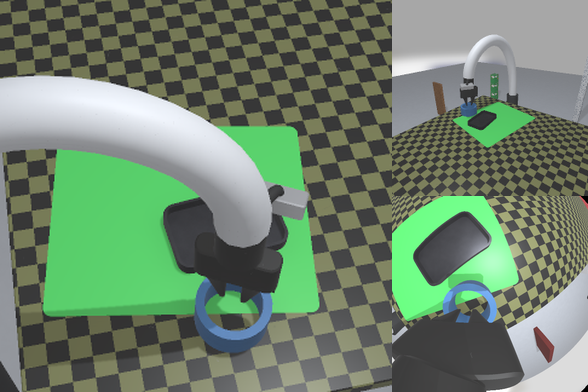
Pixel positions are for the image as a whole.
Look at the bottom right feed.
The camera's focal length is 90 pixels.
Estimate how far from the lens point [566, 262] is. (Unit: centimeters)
About 19.7 cm from the camera.
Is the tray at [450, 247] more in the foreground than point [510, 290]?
Yes.
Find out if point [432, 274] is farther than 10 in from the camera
No.
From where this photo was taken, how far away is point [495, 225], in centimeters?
15.2 cm.
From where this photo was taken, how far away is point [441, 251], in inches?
5.9 in from the camera.
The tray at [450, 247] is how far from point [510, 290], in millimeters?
roughly 164 mm
